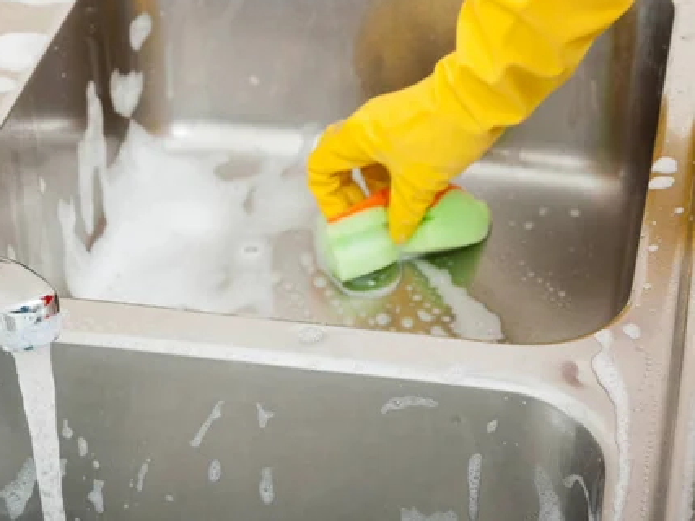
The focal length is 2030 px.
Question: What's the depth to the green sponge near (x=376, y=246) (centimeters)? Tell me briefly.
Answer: Seen from the camera, the green sponge near (x=376, y=246) lies at a depth of 132.3 cm.

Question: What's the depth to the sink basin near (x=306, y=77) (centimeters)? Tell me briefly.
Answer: Seen from the camera, the sink basin near (x=306, y=77) lies at a depth of 144.0 cm.

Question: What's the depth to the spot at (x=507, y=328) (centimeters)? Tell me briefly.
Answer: Seen from the camera, the spot at (x=507, y=328) lies at a depth of 131.4 cm.

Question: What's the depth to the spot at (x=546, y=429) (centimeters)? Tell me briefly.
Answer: Seen from the camera, the spot at (x=546, y=429) lies at a depth of 104.8 cm.

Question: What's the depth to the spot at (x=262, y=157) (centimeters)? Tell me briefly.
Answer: Seen from the camera, the spot at (x=262, y=157) lies at a depth of 146.5 cm.

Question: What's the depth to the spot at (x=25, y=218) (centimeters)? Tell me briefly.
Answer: Seen from the camera, the spot at (x=25, y=218) lies at a depth of 127.0 cm.

